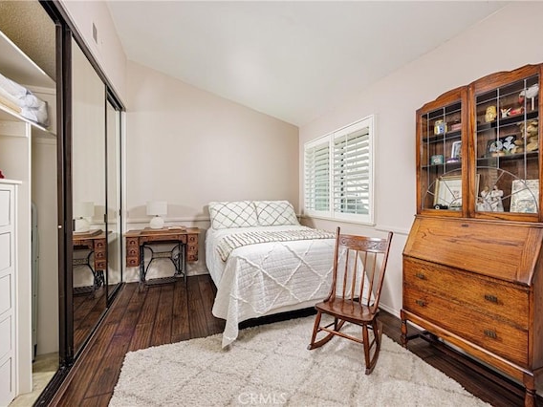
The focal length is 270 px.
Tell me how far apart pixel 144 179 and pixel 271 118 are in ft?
7.22

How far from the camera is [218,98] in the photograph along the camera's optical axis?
4200 mm

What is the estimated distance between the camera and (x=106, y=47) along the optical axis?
104 inches

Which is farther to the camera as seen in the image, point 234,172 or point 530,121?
point 234,172

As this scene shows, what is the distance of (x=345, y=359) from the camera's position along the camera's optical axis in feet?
6.38

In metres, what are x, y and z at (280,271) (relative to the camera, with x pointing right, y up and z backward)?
(0.08, -0.61, -2.41)

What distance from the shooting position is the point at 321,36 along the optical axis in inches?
94.5

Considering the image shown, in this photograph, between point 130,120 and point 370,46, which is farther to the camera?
point 130,120

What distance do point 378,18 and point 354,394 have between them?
8.53ft

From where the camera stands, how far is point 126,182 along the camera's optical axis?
3.73 m

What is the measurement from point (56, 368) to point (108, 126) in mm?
2324

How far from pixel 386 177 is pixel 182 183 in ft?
9.20

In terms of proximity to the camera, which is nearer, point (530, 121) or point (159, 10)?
point (530, 121)

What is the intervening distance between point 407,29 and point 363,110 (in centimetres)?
99

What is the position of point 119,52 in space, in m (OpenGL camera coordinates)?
(-1.86, 1.86, -3.27)

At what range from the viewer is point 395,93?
2628mm

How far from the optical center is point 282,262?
7.95ft

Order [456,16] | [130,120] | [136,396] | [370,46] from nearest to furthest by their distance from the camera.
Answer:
[136,396] → [456,16] → [370,46] → [130,120]

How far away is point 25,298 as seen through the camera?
1.53 m

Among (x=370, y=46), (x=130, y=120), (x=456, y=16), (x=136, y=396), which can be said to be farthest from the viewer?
(x=130, y=120)

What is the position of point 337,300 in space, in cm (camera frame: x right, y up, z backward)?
(54, -79, -222)

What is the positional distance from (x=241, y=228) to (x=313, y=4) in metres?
2.52

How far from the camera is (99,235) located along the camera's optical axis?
2491 mm
